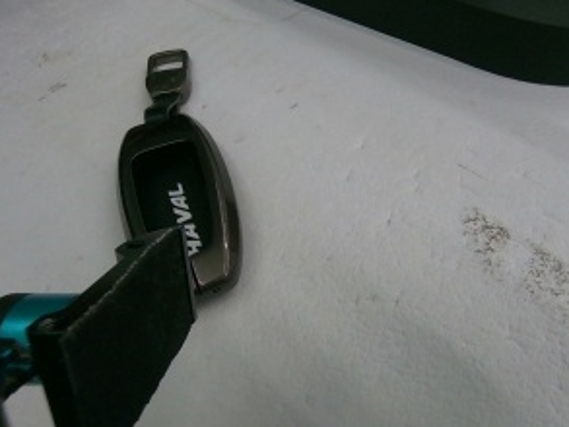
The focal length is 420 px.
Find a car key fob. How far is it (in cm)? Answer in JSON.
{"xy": [175, 183], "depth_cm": 16.6}
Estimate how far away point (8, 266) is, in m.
0.157
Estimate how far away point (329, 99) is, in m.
0.206
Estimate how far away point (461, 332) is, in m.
0.137
